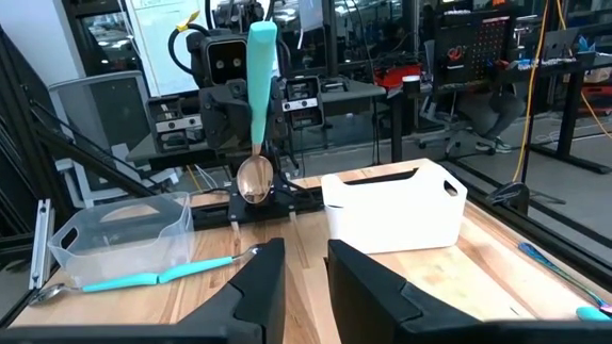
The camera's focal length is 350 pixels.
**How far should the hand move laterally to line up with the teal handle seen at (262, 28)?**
0.021 meters left.

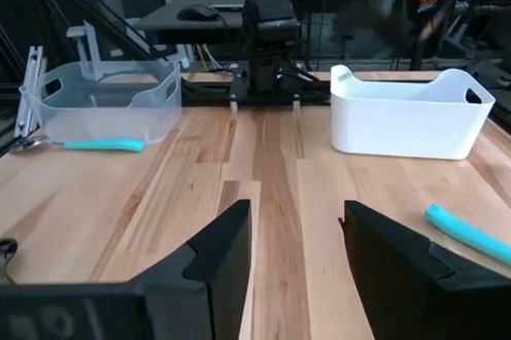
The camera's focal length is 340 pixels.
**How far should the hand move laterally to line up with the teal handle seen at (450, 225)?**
0.160 meters right.

